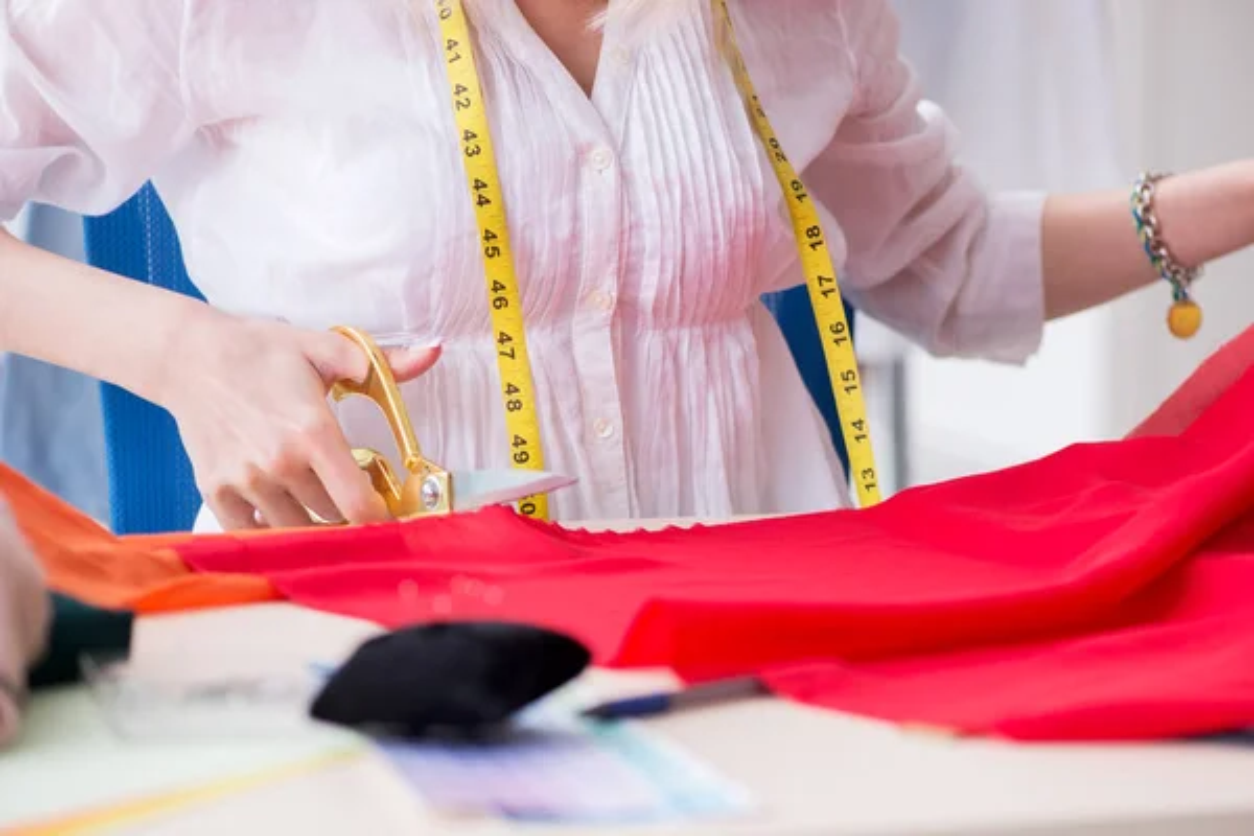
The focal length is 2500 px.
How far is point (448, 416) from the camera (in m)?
1.28
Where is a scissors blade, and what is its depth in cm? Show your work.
Pixel: (502, 485)
Endpoints: (454, 492), (573, 479)
Span in the image = sqrt((573 - 454)^2 + (492 - 479)^2) = 120 px
True span ≈ 5.3 cm
Distance from the camera = focal length * true span / span in the image = 2500 * 5.3 / 120 = 110.4 cm
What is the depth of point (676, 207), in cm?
130.9
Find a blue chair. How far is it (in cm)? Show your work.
Pixel: (153, 431)
Endpoints: (103, 387), (849, 324)
Span in the image = sqrt((849 - 103)^2 + (387 - 324)^2) = 749 px
True span ≈ 43.0 cm
Distance from the camera = focal length * true span / span in the image = 2500 * 43.0 / 749 = 143.5 cm
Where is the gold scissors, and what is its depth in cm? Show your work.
Pixel: (419, 467)
Endpoints: (337, 383), (500, 504)
Span in the image = sqrt((500 - 337)^2 + (504 - 383)^2) = 203 px
True span ≈ 9.0 cm
Distance from the camera = focal length * true span / span in the image = 2500 * 9.0 / 203 = 110.8 cm
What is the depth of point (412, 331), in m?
1.28
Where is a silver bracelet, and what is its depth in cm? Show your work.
Pixel: (1163, 258)
Endpoints: (1138, 178), (1192, 335)
Span in the image = sqrt((1192 - 1138)^2 + (335 - 178)^2) = 166 px
True span ≈ 9.3 cm
Distance from the camera = focal length * true span / span in the image = 2500 * 9.3 / 166 = 140.1 cm
